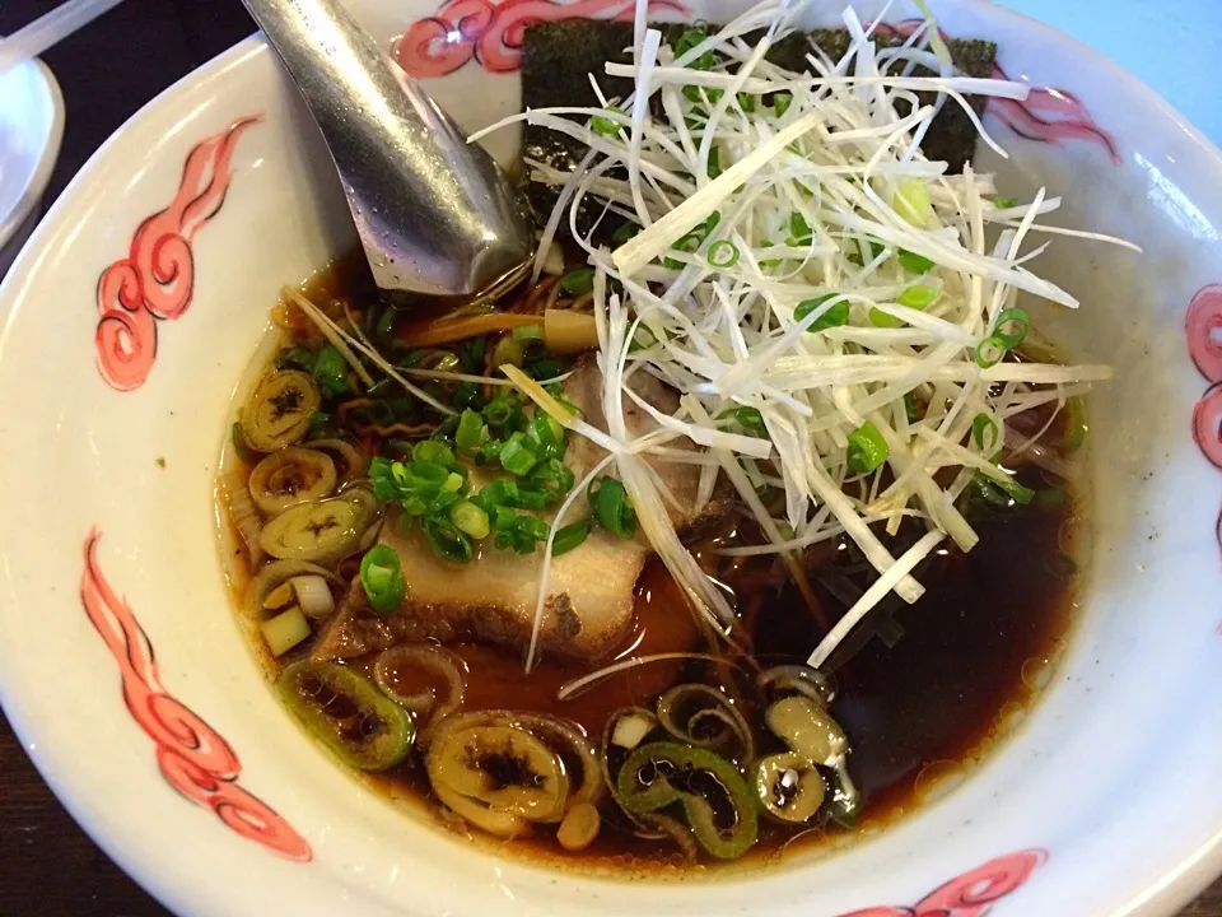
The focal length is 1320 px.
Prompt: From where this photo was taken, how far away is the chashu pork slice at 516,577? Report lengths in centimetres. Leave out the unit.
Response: 22.8

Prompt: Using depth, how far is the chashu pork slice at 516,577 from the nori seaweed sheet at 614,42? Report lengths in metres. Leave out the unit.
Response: 0.103

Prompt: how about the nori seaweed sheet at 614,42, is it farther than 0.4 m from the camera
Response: no

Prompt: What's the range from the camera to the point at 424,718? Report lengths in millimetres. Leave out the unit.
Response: 225

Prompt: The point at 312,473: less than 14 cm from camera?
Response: no

